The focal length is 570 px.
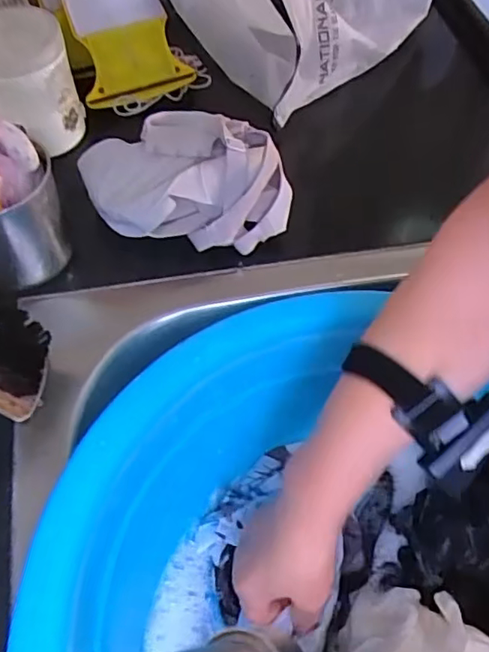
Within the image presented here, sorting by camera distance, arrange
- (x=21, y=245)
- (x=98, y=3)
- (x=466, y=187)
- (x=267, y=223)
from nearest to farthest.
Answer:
1. (x=21, y=245)
2. (x=267, y=223)
3. (x=98, y=3)
4. (x=466, y=187)

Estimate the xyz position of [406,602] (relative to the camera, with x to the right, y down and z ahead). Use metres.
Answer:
(0.120, 0.204, 0.418)

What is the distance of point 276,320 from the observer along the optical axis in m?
0.432

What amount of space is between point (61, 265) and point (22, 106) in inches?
5.85

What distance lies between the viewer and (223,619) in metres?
0.455

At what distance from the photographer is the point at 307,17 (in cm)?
49.9

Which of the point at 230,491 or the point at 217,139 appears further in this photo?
the point at 230,491

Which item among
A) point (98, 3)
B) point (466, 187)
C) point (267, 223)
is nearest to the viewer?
point (267, 223)

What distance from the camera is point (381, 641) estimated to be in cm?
40.8

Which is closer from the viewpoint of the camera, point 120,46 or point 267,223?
point 267,223

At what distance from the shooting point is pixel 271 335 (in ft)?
1.416

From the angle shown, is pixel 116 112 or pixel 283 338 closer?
pixel 283 338

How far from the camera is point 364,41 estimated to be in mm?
555

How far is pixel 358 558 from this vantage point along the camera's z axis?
485 mm

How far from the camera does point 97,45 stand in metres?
0.547

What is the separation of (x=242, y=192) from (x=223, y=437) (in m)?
0.201

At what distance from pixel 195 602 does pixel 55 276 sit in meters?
0.290

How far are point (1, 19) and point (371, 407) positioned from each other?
1.460 ft

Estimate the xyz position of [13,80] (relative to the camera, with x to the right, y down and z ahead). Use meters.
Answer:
(-0.191, -0.203, 0.469)

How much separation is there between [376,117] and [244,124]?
0.271 metres

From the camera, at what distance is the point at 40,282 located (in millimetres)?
448

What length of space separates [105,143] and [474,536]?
0.421m

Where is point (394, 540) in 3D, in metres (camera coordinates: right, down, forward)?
(0.125, 0.178, 0.469)
